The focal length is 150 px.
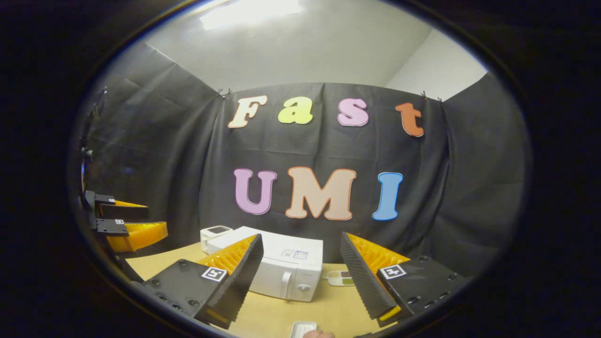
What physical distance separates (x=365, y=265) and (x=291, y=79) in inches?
81.91

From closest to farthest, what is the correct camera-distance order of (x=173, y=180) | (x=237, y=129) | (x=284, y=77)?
(x=173, y=180)
(x=237, y=129)
(x=284, y=77)

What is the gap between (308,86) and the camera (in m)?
0.90

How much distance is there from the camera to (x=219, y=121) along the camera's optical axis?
3.248 feet

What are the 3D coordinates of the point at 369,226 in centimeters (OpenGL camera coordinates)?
(36.6, -33.1, -72.2)

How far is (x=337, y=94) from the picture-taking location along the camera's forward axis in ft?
2.80

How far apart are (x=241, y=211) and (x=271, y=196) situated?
0.23m

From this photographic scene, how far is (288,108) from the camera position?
2.937 feet

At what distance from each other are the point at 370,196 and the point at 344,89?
80.0 cm

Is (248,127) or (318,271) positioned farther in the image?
(248,127)

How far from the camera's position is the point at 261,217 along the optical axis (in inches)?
32.36

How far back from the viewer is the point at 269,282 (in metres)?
0.39

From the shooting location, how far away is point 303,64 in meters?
1.40

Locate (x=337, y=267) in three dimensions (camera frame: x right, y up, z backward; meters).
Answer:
(0.196, -0.608, -0.677)

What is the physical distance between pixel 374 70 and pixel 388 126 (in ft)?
5.23

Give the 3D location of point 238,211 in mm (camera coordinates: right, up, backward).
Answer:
(-400, -276, -849)

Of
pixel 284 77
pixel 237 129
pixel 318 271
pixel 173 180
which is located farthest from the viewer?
pixel 284 77

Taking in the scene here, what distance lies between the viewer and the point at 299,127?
0.85 metres

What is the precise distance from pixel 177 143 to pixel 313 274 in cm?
106.7

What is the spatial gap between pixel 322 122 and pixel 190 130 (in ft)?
2.92

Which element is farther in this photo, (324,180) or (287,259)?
(324,180)

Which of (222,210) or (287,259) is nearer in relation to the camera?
(287,259)

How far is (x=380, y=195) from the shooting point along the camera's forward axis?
73.4 cm
